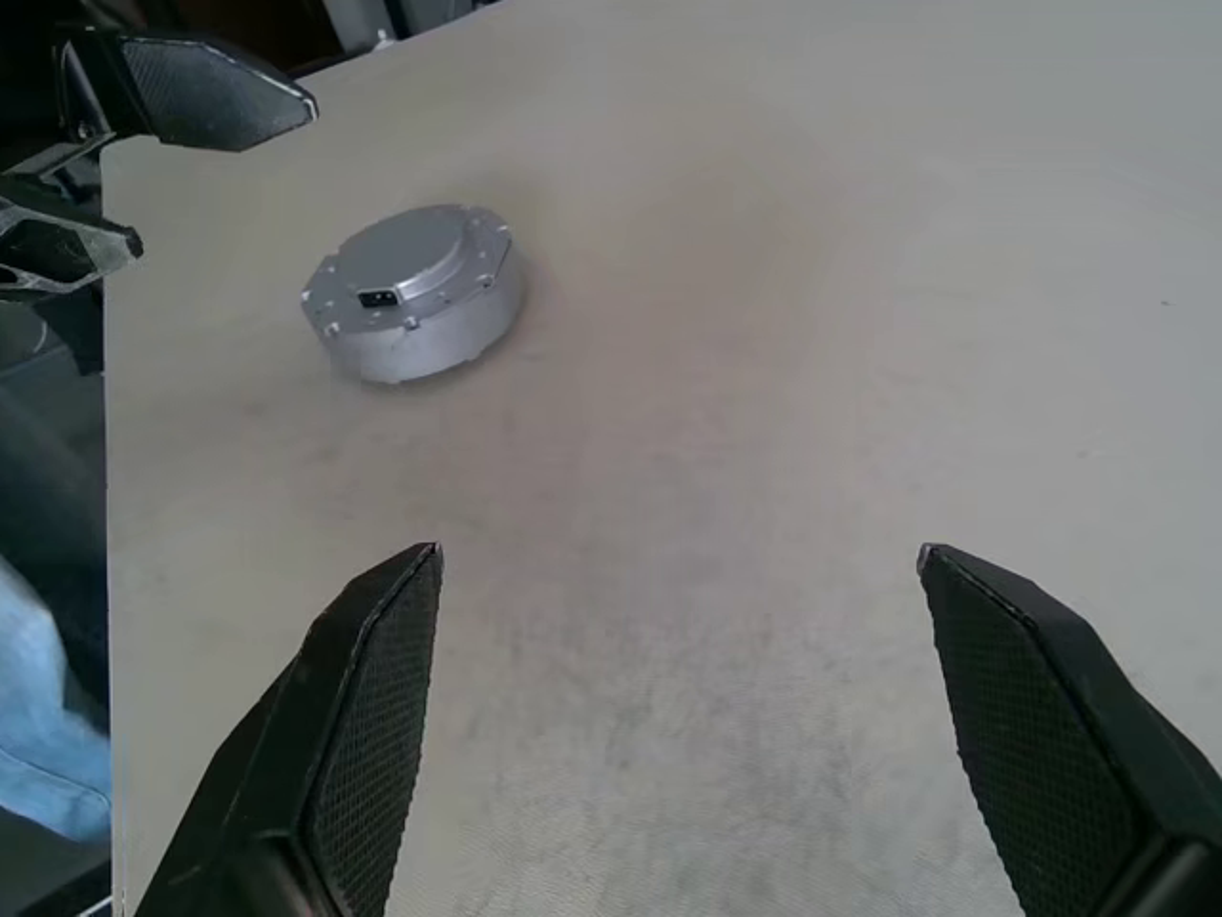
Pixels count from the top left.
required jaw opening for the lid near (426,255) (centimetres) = 9
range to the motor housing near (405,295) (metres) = 0.30
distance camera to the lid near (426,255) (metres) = 0.31
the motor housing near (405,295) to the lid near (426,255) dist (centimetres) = 2
